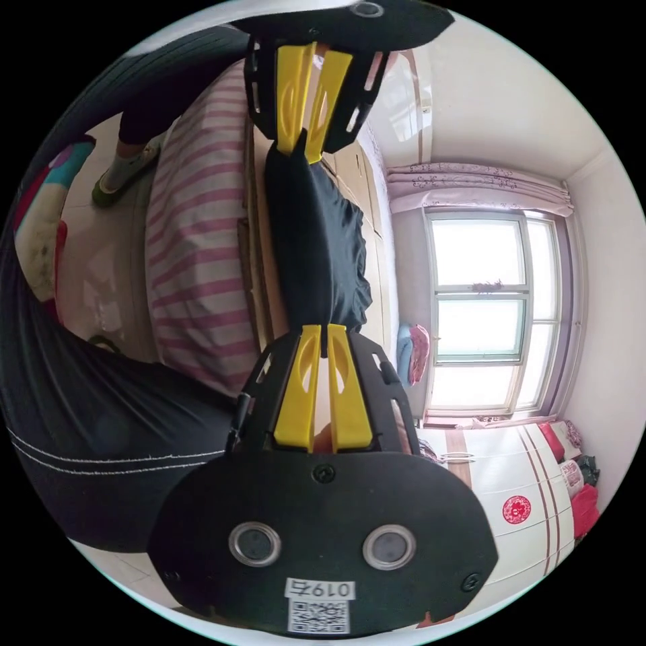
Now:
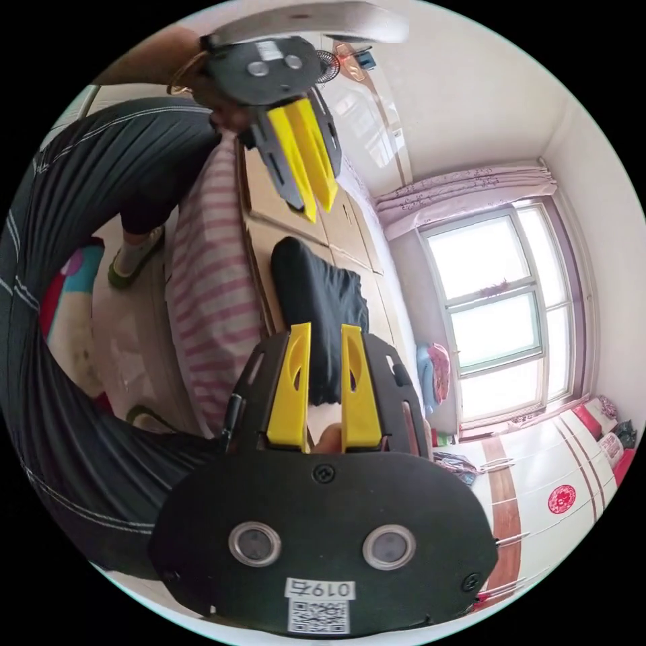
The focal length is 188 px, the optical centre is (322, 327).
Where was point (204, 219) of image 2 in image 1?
[206, 111]
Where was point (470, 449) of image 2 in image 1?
[433, 436]
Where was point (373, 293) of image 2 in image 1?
[371, 251]
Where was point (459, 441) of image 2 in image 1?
[424, 426]
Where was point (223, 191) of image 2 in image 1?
[234, 91]
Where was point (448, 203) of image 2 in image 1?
[461, 191]
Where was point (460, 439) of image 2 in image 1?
[425, 424]
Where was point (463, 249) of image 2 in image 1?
[465, 240]
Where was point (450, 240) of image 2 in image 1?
[454, 228]
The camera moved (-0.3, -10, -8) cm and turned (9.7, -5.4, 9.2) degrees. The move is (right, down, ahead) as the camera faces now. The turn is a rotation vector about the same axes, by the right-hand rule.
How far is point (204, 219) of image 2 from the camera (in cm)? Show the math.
Match in image 1: (206, 111)
Lens distortion: too large to triangulate
Estimated depth ≈ 33.0 cm
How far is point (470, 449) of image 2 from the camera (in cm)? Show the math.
Match in image 1: (433, 436)
Lens distortion: too large to triangulate
Estimated depth ≈ 208.6 cm
